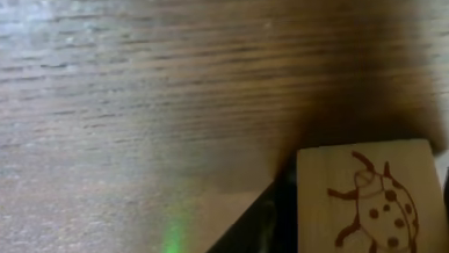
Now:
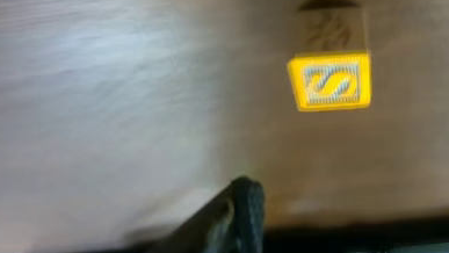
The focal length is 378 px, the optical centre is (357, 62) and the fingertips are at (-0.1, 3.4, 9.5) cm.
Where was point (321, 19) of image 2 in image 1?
[358, 169]
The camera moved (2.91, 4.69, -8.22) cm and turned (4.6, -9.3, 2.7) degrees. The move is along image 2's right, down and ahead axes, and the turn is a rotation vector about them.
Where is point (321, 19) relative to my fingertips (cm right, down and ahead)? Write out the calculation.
In image 1: (358, 169)
Lens distortion: small
Without the rotation = (358, 169) rotated by (-4.6, 9.3, -2.7) degrees = (427, 203)
Disparity in y = 203 - 19 = 184 px
Pixels from centre = 203 - 62 = 141 px
Depth = (focal length × move down - pixels from centre × move ahead) / disparity = (378 × 4.69 - 141 × (-8.22)) / 184 = (1772.82 - (-1159.02)) / 184 = 2931.84 / 184 = 15.9 cm
Right of the camera = (x - centre x) × depth / focal length = (321 - 357) × 15.9 / 378 = -1.5 cm
Down from the camera = (y - centre y) × depth / focal length = (19 - 62) × 15.9 / 378 = -1.8 cm
From the fingertips = (right, down, depth) - fingertips = (-1.5, -1.8, 15.9) - (-0.1, 3.4, 9.5) = (-1.4, -5.2, 6.4) cm
Between the fingers? no
